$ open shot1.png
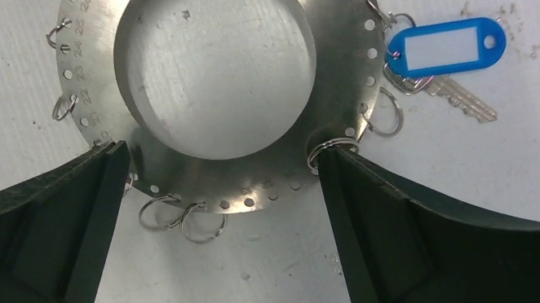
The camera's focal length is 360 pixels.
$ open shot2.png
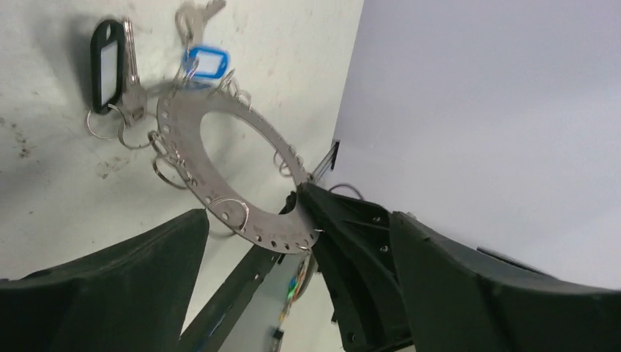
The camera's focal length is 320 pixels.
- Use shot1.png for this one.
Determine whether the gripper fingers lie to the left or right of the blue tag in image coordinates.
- left
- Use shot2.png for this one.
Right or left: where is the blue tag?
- left
